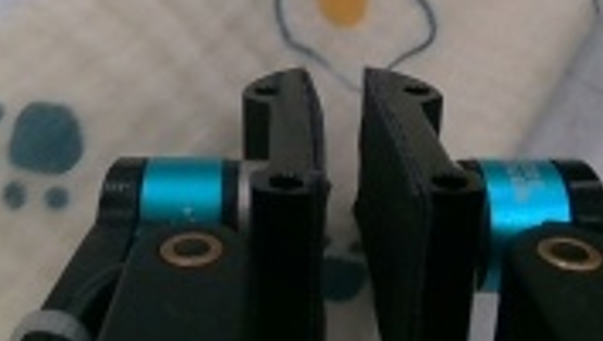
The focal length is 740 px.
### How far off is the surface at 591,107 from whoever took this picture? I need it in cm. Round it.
It's 13 cm away.

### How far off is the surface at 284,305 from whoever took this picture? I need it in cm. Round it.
It's 8 cm away.

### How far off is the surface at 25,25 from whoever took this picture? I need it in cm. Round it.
It's 10 cm away.

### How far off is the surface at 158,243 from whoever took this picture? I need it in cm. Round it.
It's 7 cm away.

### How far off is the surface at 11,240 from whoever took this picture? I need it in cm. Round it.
It's 9 cm away.

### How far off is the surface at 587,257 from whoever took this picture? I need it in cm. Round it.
It's 7 cm away.

